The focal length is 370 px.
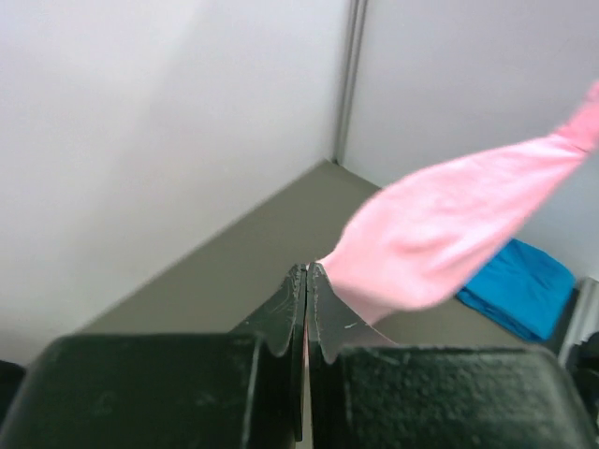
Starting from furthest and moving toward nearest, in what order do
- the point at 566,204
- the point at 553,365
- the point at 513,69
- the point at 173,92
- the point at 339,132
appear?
the point at 339,132 → the point at 566,204 → the point at 513,69 → the point at 173,92 → the point at 553,365

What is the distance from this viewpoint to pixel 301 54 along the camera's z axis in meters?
0.81

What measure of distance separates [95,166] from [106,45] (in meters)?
0.18

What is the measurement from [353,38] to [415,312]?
26.55 inches

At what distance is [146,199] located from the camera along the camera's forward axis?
2.214 ft

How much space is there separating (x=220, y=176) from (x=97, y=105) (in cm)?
31.1

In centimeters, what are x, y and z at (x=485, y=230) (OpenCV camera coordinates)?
(9.9, 0.3, 19.9)

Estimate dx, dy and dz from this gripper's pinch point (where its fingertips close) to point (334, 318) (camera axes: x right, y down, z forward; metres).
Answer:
(0.006, 0.003, -0.061)

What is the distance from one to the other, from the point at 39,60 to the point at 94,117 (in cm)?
9.8

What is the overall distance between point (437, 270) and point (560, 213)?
0.82 meters

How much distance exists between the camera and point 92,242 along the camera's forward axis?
630 millimetres

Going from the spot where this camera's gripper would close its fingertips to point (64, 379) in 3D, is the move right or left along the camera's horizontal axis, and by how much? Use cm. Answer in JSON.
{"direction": "left", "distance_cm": 2.2}

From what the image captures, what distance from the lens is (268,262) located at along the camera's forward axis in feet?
2.77

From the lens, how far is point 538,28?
68.2 cm

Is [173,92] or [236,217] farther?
[236,217]

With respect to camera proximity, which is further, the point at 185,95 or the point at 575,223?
the point at 575,223

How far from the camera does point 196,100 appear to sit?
0.65 m

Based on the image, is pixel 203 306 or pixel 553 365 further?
pixel 203 306

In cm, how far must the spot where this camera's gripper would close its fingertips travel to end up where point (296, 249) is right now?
72.8

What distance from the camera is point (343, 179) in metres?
1.07

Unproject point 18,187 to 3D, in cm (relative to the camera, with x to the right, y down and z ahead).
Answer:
(-39.0, -5.1, 49.2)

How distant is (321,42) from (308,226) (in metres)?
0.44

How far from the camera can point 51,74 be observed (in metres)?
0.46

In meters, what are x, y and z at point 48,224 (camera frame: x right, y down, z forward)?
(-0.390, -0.002, 0.550)

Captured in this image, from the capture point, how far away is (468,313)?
773mm

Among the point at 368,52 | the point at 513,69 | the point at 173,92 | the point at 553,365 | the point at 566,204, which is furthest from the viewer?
the point at 368,52

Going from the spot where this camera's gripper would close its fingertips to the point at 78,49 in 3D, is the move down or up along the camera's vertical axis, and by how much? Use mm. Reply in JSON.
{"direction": "up", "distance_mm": 246}
